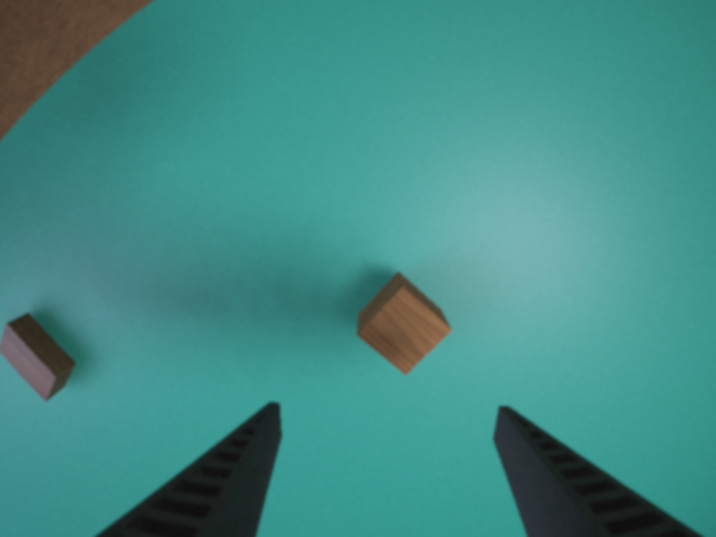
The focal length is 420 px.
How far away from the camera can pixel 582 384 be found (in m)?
0.23

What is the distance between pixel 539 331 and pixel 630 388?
0.09m

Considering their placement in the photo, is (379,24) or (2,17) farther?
(2,17)

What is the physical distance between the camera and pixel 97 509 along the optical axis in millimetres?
269

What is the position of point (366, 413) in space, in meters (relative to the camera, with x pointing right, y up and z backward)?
(0.005, -0.085, -0.236)

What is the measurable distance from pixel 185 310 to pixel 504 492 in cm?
24.0

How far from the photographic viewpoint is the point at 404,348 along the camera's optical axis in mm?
193

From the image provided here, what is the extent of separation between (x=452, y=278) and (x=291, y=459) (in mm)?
151

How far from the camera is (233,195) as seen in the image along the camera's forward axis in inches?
8.30

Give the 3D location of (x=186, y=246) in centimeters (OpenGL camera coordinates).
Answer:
(-9.4, 1.2, -21.7)

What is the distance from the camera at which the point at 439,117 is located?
0.654 feet

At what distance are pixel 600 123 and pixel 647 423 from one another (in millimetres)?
208

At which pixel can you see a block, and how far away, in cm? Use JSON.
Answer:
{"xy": [35, 356], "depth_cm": 21.1}

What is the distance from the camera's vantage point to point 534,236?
21.1cm

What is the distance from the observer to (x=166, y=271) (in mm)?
221

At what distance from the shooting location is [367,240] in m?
0.21

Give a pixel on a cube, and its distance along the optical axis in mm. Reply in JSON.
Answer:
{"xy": [402, 323], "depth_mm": 190}
